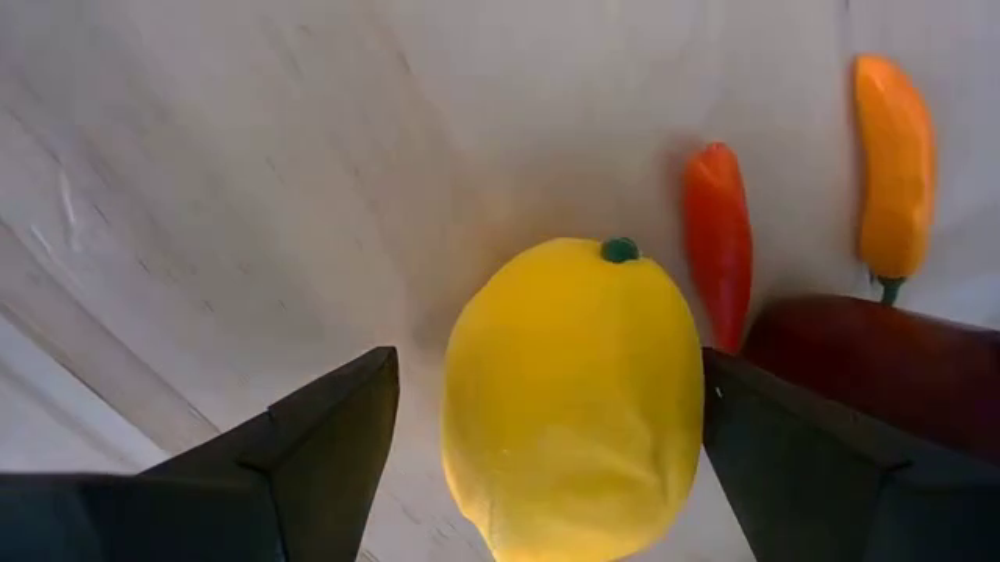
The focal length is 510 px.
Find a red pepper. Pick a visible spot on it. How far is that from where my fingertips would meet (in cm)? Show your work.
Where the fingertips would meet: at (550, 373), depth ≈ 11.0 cm
Red pepper: at (717, 242), depth ≈ 12.1 cm
Ahead = object depth − fingertip depth = 12.1 − 11.0 = 1.1 cm
Right of the fingertips ≈ 4.2 cm
Down from the fingertips ≈ -2.9 cm
Total distance = √(ahead² + right² + down²) = √(1.1² + 4.2² + (-2.9)²) = 5.2 cm
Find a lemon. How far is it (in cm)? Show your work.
Location: (571, 397)
Edge pixels: (444, 399), (702, 399)
Apparent span = 702 − 444 = 258 px
Physical span ≈ 4.8 cm
Distance = focal length × physical span ÷ apparent span = 510 × 4.8 ÷ 258 = 9.5 cm
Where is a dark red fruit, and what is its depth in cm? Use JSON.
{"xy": [883, 367], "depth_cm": 10.5}
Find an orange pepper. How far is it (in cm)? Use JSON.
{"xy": [892, 164], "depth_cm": 12.5}
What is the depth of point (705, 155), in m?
0.116
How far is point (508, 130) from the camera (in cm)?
10.5
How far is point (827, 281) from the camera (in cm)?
14.6
